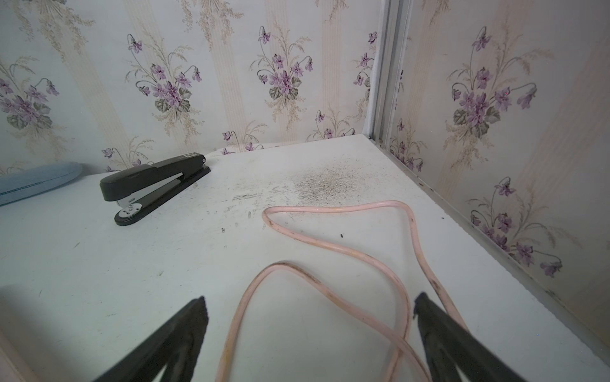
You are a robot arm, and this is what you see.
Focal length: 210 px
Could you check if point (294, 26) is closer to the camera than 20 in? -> yes
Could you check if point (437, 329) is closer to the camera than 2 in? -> no
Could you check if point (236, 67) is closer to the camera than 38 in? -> yes
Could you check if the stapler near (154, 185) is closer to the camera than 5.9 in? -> no
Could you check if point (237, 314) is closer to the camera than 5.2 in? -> no
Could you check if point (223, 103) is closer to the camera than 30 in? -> yes
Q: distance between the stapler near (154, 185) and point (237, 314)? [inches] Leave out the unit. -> 9.2
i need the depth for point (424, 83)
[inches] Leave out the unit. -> 15.5
